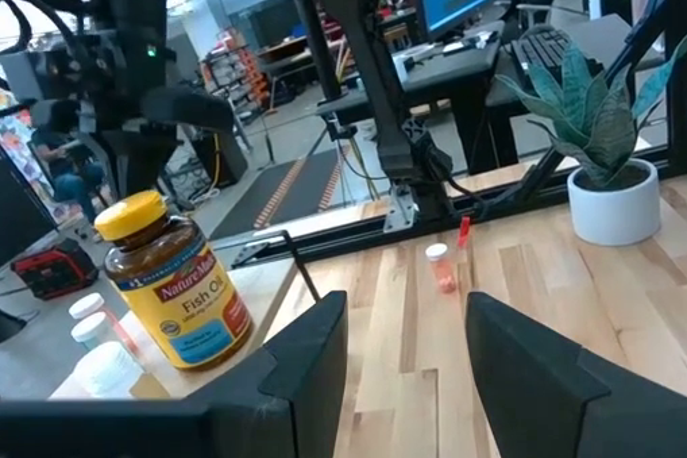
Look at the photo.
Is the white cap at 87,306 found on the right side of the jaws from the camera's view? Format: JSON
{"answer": false}

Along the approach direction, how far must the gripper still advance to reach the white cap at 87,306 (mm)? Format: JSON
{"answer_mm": 233}

